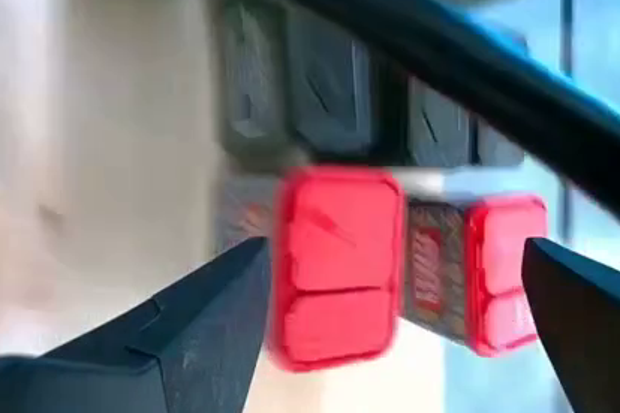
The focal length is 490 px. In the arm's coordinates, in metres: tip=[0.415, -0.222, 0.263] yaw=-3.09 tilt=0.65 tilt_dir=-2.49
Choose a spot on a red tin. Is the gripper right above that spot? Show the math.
Red tin: pixel (337, 283)
Spot straight below the gripper: (302, 232)
Offset right in the picture ≈ 0.012 m
Offset up in the picture ≈ -0.018 m
Picture right, in the arm's axes = (cos(yaw), sin(yaw)) = (cos(-3.09), sin(-3.09)) = (-0.999, -0.052)
Picture up, in the arm's axes = (-sin(yaw), cos(yaw)) = (0.052, -0.999)
Move = offset right · picture right + offset up · picture up = 0.012 · (-0.999, -0.052) + (-0.018) · (0.052, -0.999) = (-0.013, 0.017) m
Target = tip + move = (0.415, -0.222) + (-0.013, 0.017) = (0.402, -0.205) m
Distance to move = √((-0.013)² + 0.017²) = 0.021 m
Lined up (within 0.02 m)? 0.021 ≥ 0.02, so no
